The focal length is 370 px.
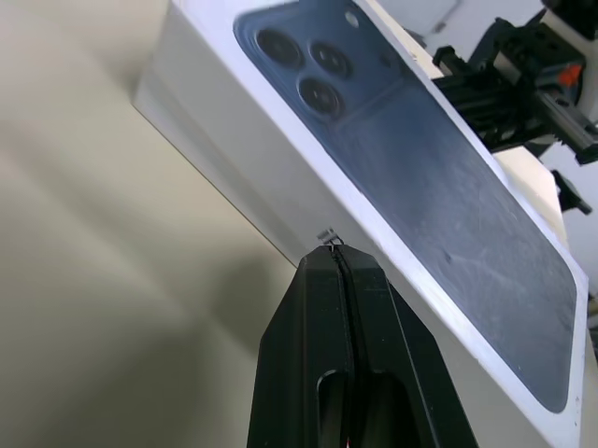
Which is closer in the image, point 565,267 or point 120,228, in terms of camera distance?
point 120,228

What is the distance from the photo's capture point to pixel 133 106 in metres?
0.128

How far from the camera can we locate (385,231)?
0.100 meters

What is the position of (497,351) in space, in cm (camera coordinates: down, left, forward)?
(3.7, -5.8, 10.5)

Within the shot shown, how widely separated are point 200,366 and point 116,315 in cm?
2.4

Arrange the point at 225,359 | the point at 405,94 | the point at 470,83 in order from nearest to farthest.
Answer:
the point at 225,359 < the point at 405,94 < the point at 470,83

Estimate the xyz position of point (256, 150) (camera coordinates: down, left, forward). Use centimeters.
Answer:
(-2.1, 1.2, 10.4)

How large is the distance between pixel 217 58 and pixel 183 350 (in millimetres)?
78

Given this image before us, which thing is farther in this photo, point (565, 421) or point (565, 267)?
point (565, 267)

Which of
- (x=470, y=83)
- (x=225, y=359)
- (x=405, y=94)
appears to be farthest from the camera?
(x=470, y=83)

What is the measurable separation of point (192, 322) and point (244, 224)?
41 millimetres

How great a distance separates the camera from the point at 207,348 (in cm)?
9.5

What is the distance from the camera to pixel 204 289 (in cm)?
10.4

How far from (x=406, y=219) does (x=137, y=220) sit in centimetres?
7.8

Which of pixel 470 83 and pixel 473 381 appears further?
pixel 470 83

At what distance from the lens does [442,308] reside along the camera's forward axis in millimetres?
99

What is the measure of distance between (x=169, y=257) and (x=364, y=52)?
100 mm

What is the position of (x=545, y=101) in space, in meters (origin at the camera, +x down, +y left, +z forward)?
(-0.059, -0.115, 0.169)

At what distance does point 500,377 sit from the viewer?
0.100 m

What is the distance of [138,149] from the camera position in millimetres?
119

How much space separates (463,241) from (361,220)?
0.150ft

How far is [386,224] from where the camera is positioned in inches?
4.00

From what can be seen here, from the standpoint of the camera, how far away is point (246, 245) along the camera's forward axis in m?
0.122
